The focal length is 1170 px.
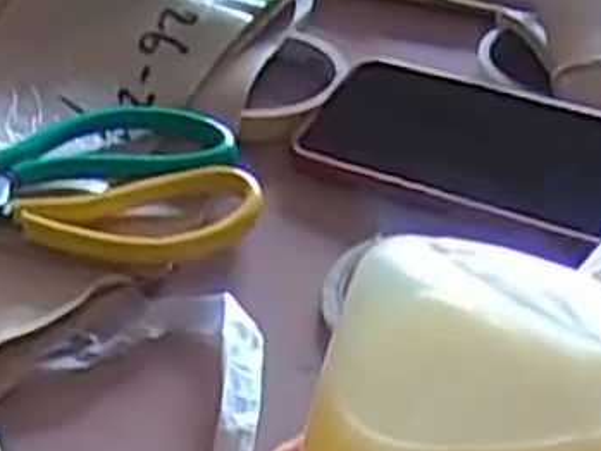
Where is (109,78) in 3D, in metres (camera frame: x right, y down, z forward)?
(-0.092, -0.071, 0.567)

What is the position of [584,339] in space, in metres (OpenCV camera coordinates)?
(0.055, 0.022, 0.227)

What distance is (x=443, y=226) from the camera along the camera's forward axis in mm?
494

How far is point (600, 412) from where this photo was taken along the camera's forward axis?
0.738 feet

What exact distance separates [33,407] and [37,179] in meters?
0.118

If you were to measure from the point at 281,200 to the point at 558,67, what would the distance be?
0.157 metres

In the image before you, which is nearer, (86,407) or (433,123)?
(86,407)

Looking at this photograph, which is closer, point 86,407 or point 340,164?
point 86,407

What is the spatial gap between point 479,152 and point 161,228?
0.493 ft

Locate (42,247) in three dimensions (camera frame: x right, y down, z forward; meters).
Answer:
(-0.103, 0.009, 0.470)

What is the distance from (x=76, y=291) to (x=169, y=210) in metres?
0.065

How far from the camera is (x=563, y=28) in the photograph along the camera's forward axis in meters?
0.576

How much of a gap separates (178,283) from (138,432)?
0.076 metres

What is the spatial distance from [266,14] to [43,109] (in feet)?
0.405

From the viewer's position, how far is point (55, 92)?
0.576 meters

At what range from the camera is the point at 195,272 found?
46.9 cm

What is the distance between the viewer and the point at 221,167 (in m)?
0.504

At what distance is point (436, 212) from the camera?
0.496 metres

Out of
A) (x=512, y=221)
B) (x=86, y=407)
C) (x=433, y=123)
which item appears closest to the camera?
(x=86, y=407)

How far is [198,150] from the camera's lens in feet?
1.728

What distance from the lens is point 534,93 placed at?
0.547 m

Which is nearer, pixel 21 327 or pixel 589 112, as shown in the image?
pixel 21 327

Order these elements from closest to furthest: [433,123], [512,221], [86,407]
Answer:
[86,407] < [512,221] < [433,123]
